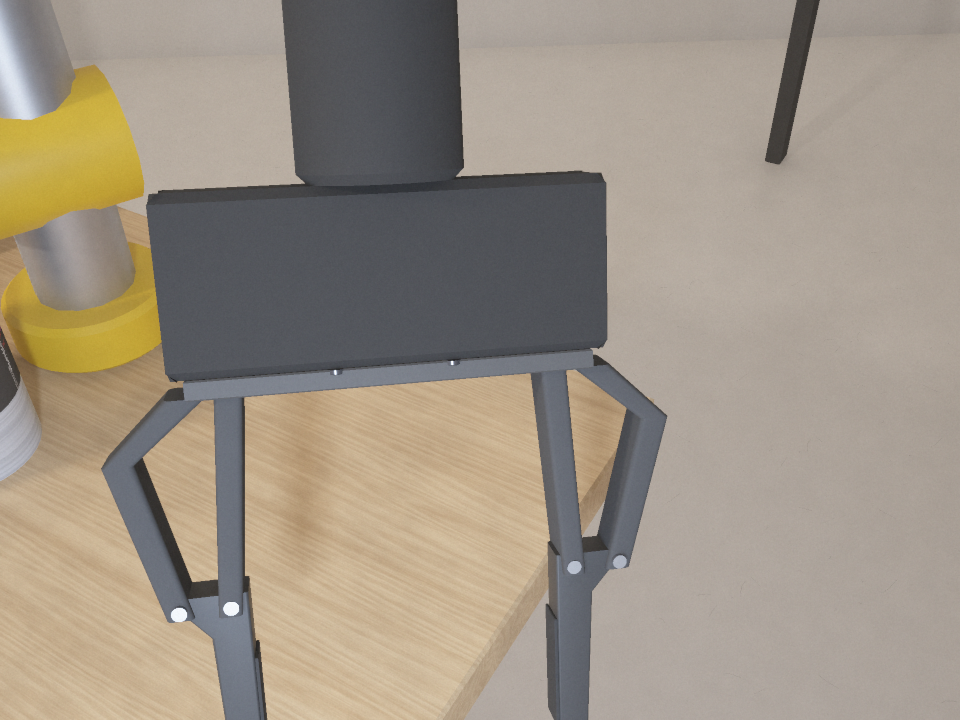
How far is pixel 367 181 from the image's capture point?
0.257 meters

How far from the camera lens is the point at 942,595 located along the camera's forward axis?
1.451 metres

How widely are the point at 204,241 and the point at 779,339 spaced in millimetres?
1786

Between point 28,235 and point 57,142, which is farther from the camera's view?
point 28,235

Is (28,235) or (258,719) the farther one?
(28,235)

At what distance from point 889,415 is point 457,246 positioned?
165.7 cm

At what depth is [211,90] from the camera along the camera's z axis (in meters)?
2.819

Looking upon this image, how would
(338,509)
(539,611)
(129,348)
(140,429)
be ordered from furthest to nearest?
(539,611) → (129,348) → (338,509) → (140,429)

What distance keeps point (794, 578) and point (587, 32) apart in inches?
80.98

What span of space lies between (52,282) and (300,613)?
265 millimetres

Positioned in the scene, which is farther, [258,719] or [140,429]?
[258,719]

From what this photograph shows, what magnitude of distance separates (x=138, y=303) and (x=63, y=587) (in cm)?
19.0

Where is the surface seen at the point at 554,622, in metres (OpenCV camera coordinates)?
(0.024, 0.085, 0.314)

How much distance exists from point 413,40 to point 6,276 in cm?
53.6

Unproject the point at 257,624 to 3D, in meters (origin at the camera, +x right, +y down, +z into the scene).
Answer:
(-0.106, 0.126, 0.461)

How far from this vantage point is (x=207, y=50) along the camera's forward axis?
299.6cm

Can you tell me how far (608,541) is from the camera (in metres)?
0.313

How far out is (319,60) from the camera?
9.89 inches

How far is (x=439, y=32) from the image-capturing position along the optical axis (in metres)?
0.256

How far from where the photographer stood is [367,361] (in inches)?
10.94

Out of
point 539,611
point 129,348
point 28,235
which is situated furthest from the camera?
point 539,611

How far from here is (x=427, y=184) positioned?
0.271 m

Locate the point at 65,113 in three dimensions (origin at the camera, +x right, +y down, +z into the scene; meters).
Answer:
(-0.225, -0.134, 0.528)
